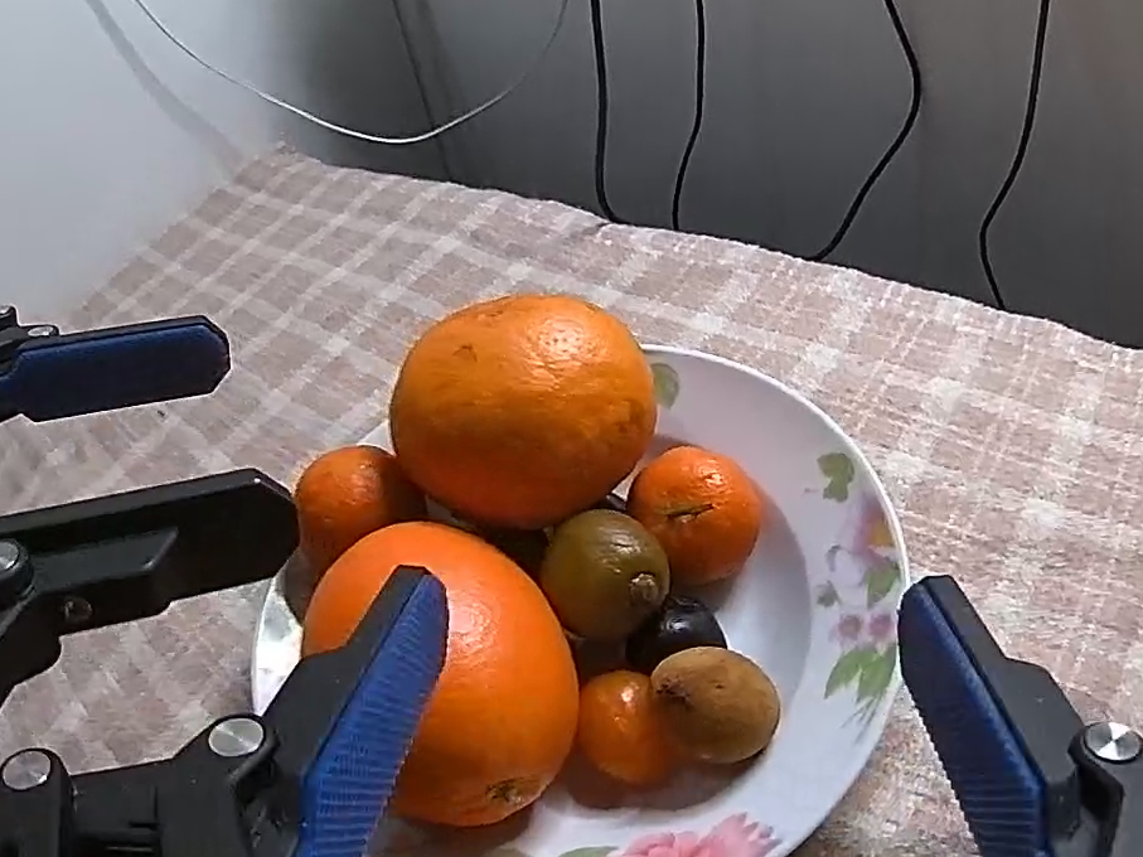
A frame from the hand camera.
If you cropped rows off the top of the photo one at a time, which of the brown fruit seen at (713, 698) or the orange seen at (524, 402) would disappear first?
the orange
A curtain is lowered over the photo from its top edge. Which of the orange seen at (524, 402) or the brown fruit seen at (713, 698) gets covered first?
the orange
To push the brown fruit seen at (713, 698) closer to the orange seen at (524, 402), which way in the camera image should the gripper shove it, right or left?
left
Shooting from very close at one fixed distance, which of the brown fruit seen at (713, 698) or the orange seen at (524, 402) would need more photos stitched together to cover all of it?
the orange
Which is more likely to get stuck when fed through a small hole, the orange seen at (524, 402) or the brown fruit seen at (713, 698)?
the orange
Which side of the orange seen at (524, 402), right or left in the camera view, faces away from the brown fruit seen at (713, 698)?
left
